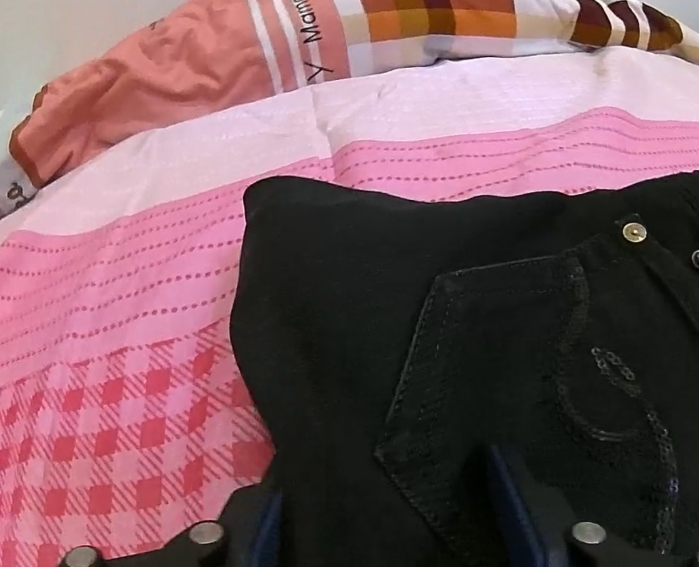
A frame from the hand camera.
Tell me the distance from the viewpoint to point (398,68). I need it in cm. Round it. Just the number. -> 40
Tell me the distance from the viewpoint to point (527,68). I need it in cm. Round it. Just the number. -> 39
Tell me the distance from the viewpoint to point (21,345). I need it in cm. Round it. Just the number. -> 21
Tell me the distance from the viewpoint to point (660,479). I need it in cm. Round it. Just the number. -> 9
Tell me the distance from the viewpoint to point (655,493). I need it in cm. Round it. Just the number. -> 9
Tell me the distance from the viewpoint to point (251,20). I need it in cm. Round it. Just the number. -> 36
